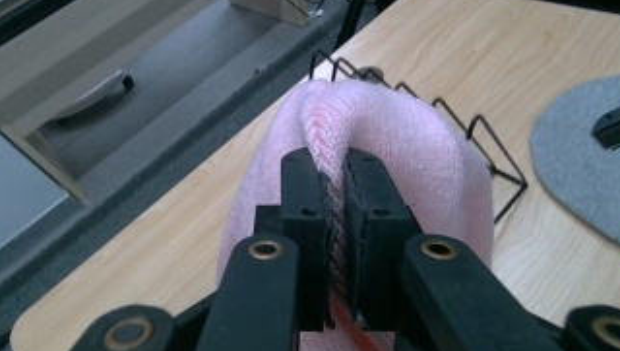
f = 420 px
The distance from the camera to the point at <49, 245> is 1.37 meters.
From where the picture was taken, the point at <206, 258> is about 0.47 meters away.
The vector from the point at <225, 317> to the point at <138, 47> has a length of 1.49 meters.
The photo places the point at <43, 256> at a depth of 1.35 meters.
The camera sees the point at <18, 264> at a depth of 1.35 meters.
